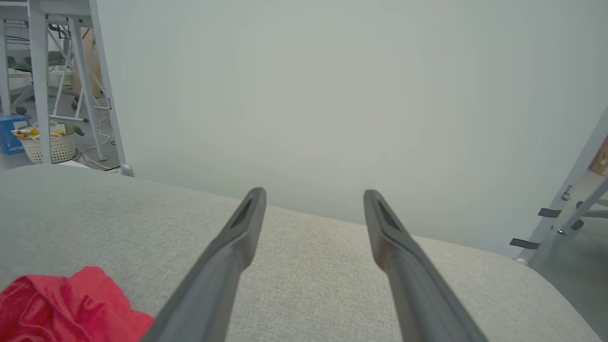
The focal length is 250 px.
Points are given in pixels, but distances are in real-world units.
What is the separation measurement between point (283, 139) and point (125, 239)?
39.5 centimetres

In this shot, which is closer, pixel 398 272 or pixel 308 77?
pixel 398 272

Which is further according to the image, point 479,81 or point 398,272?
point 479,81

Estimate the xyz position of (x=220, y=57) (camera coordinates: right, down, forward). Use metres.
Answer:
(-0.202, -0.273, 0.590)

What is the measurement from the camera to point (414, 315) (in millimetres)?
62

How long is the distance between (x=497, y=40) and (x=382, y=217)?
54.8 centimetres

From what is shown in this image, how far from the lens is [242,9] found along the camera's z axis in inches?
21.12

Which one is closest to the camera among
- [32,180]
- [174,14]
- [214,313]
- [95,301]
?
[214,313]

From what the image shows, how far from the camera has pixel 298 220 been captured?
0.433m

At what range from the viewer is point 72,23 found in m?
1.124

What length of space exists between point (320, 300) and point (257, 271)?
0.085 metres

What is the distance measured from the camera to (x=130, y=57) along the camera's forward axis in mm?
655

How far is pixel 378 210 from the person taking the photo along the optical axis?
9.3 centimetres

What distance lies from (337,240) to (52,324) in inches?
12.87

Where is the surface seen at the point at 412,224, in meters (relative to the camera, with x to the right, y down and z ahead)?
(0.276, 0.138, 0.626)

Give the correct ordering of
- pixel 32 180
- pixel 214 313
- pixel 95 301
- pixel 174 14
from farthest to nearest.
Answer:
pixel 174 14 → pixel 32 180 → pixel 95 301 → pixel 214 313

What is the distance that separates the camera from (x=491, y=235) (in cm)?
58.8

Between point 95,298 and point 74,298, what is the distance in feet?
0.068

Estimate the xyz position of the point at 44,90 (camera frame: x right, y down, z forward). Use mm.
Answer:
(-1080, -336, 978)

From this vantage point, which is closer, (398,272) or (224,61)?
(398,272)

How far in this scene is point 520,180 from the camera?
525 millimetres

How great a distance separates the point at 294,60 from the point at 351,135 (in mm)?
212

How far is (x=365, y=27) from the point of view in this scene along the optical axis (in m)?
0.490
